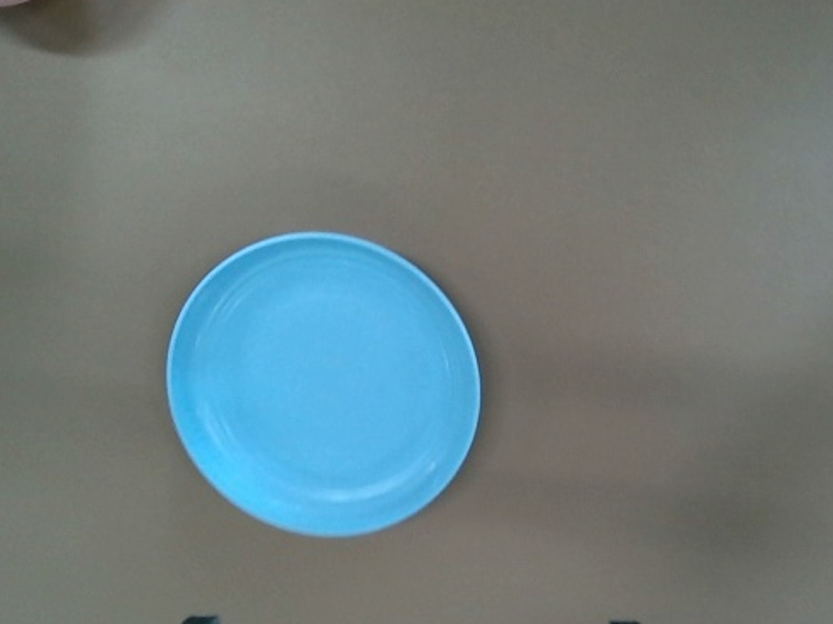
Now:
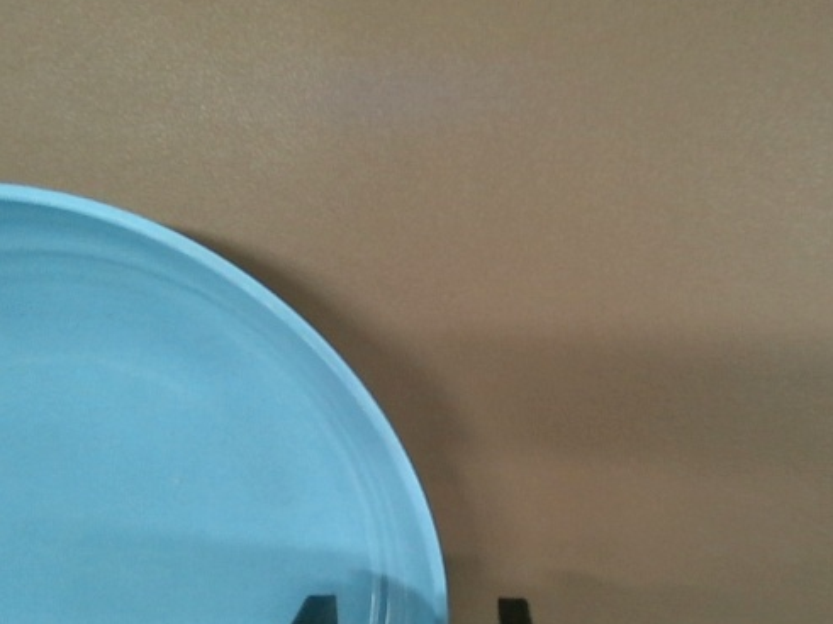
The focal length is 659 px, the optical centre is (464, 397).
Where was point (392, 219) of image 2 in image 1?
[463, 245]
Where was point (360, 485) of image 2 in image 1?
[446, 350]
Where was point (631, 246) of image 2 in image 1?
[555, 258]
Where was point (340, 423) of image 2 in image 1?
[440, 324]
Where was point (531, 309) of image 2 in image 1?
[516, 281]
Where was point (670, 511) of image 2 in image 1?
[570, 365]
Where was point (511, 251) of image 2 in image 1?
[508, 259]
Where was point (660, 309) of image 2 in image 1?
[566, 283]
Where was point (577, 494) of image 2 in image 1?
[532, 357]
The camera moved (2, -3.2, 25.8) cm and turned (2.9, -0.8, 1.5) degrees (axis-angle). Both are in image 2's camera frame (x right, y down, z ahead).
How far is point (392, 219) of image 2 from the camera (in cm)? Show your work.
In image 1: (463, 245)
Lens distortion: small
With the camera's turn undone = (463, 245) rotated by (-2.9, 0.8, -1.5) degrees = (469, 280)
Parallax in x = 469 - 392 = 77 px
Pixels from centre = 469 - 464 = 5 px
Depth = (focal length · move right - pixels from centre · move ahead) / parallax = (659 · 2 - 5 · 25.8) / 77 = (1318 - 129) / 77 = 1189 / 77 = 15.4 cm
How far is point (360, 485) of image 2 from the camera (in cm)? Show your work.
In image 1: (446, 350)
Lens distortion: small
With the camera's turn undone = (446, 350) rotated by (-2.9, 0.8, -1.5) degrees = (454, 384)
Parallax in y = 384 - 485 = -101 px
Pixels from centre = 384 - 397 = -13 px
Depth = (focal length · move down - pixels from centre · move ahead) / parallax = (659 · (-3.2) - (-13) · 25.8) / (-101) = (-2108.8 - (-335.4)) / (-101) = -1773.4 / (-101) = 17.6 cm
